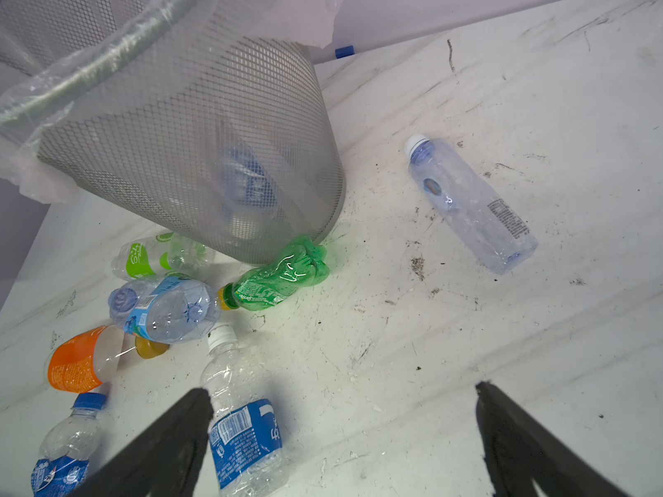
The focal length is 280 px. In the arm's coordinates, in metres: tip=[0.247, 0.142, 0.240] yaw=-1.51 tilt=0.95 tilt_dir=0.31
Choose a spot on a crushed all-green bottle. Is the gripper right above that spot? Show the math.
Crushed all-green bottle: at (265, 285)
Where the gripper would land: (406, 386)
Gap right in the picture ≈ -0.138 m
Gap up in the picture ≈ 0.097 m
Picture right, in the arm's axes = (cos(yaw), sin(yaw)) = (cos(-1.51), sin(-1.51)) = (0.061, -0.998)
Picture up, in the arm's axes = (-sin(yaw), cos(yaw)) = (0.998, 0.061)
Move = gap right × picture right + gap up × picture up = -0.138 × (0.061, -0.998) + 0.097 × (0.998, 0.061) = (0.088, 0.144) m
New position = tip + move = (0.247, 0.142) + (0.088, 0.144) = (0.335, 0.286) m
Length of the move = √(0.088² + 0.144²) = 0.169 m
Lined up (within 0.02 m)? 0.169 ≥ 0.02, so no
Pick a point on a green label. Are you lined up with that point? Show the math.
Green label: at (138, 268)
Where the gripper would land: (406, 386)
Gap right in the picture ≈ -0.343 m
Gap up in the picture ≈ 0.138 m
Picture right, in the arm's axes = (cos(yaw), sin(yaw)) = (cos(-1.51), sin(-1.51)) = (0.061, -0.998)
Picture up, in the arm's axes = (-sin(yaw), cos(yaw)) = (0.998, 0.061)
Move = gap right × picture right + gap up × picture up = -0.343 × (0.061, -0.998) + 0.138 × (0.998, 0.061) = (0.117, 0.351) m
New position = tip + move = (0.247, 0.142) + (0.117, 0.351) = (0.364, 0.493) m
Length of the move = √(0.117² + 0.351²) = 0.370 m
Lined up (within 0.02 m)? 0.370 ≥ 0.02, so no
